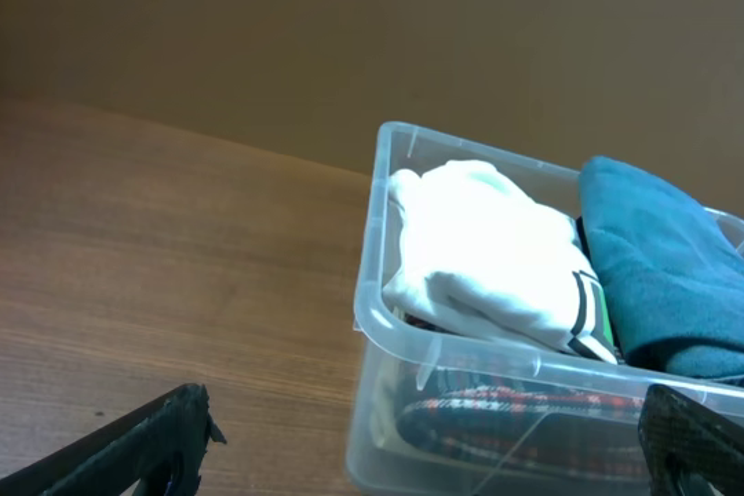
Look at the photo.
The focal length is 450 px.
Estimate the distance between the fingertips and the blue cloth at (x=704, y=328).
233 millimetres
